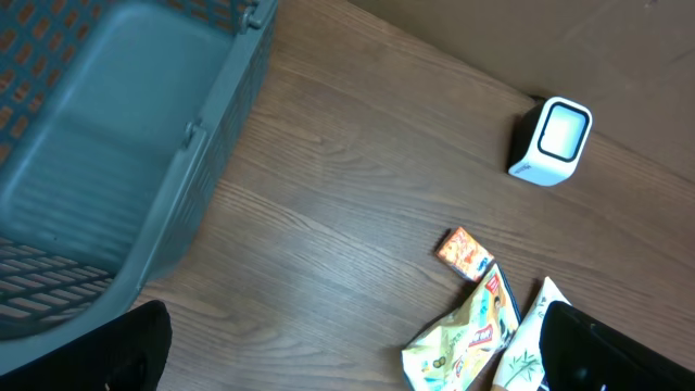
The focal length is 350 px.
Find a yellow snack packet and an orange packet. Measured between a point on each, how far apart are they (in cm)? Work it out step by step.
Yellow snack packet: pixel (450, 352), depth ≈ 47.6 cm
Orange packet: pixel (462, 253), depth ≈ 52.7 cm
Gap across the image ≈ 13.0 cm
Depth gap = 52.7 - 47.6 = 5.1 cm
Straight-line distance = √(gap across the image² + depth gap²) = √(13.0² + 5.1²) = 14.0 cm
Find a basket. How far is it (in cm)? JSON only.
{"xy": [131, 75], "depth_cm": 48.3}
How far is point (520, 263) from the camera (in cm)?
57.7
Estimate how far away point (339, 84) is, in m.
0.575
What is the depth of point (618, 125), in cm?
63.4
